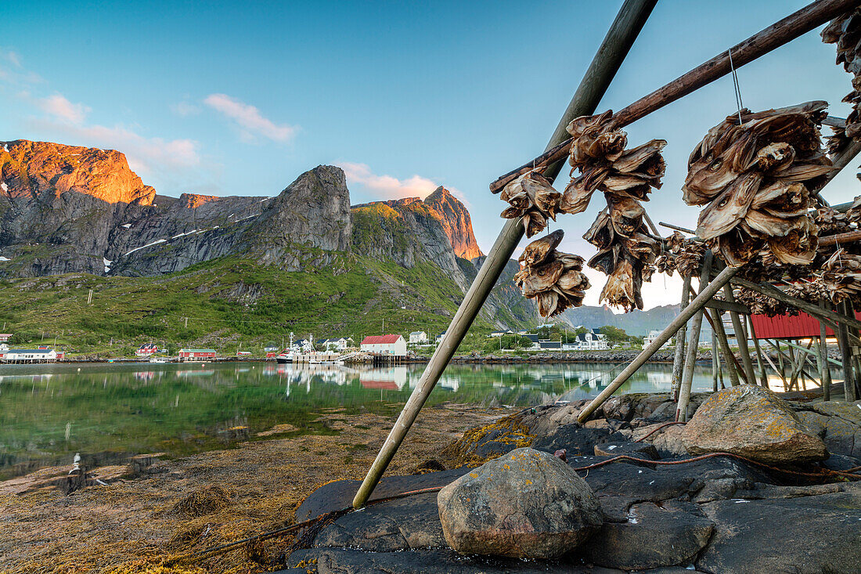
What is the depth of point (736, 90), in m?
1.642
